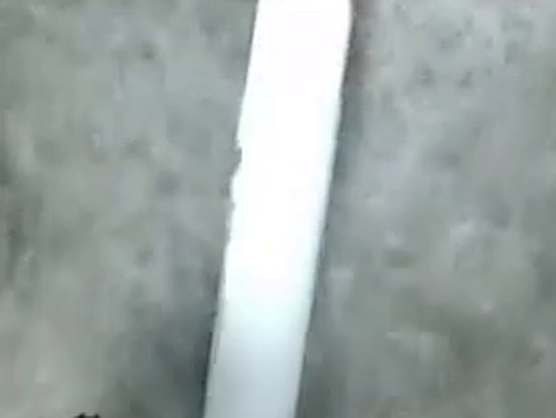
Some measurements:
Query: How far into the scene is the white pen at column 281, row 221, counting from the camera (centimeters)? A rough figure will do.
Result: Seen from the camera, the white pen at column 281, row 221 lies at a depth of 12 cm.
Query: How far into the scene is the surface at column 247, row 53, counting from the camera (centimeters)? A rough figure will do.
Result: Seen from the camera, the surface at column 247, row 53 lies at a depth of 12 cm.
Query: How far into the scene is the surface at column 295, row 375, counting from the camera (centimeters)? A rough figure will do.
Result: Seen from the camera, the surface at column 295, row 375 lies at a depth of 12 cm.
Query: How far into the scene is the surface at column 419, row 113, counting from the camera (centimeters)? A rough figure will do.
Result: Seen from the camera, the surface at column 419, row 113 lies at a depth of 13 cm.
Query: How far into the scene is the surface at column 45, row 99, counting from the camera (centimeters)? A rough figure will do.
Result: Seen from the camera, the surface at column 45, row 99 lies at a depth of 12 cm.
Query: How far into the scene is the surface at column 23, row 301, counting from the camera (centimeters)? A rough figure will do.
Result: Seen from the camera, the surface at column 23, row 301 lies at a depth of 12 cm.
